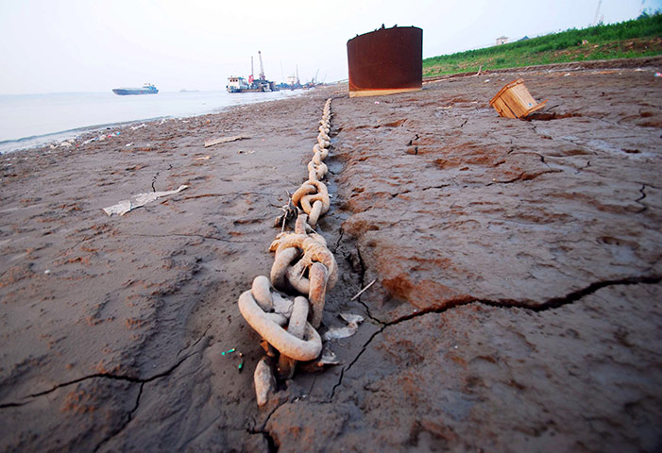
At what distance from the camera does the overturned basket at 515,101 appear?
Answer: 136.5 in
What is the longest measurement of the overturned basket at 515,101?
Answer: 22.8 in
